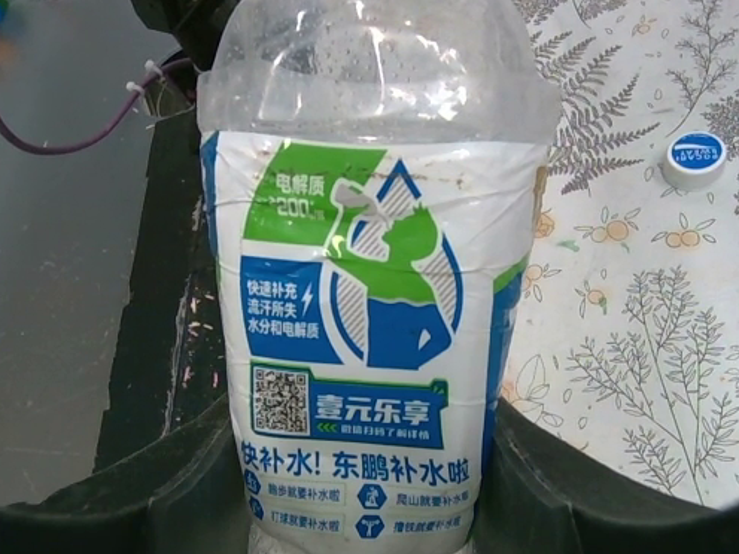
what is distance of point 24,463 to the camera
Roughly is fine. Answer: ~39 centimetres
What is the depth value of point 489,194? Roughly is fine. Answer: ~9 centimetres
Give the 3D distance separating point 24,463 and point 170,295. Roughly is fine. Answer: ~15 centimetres
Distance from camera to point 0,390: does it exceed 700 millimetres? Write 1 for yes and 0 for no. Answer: 0
